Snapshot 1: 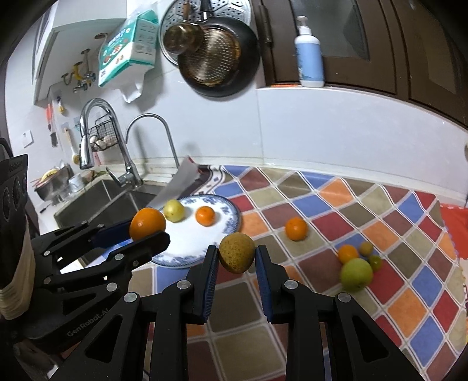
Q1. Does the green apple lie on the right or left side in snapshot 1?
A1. right

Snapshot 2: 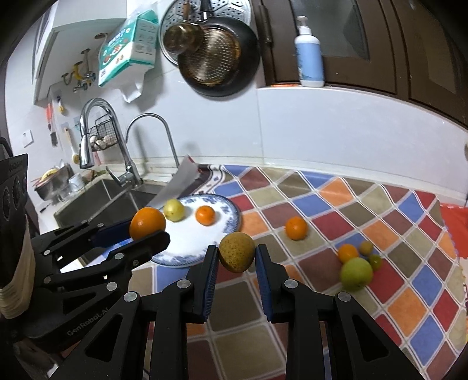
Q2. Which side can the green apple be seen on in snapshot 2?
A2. right

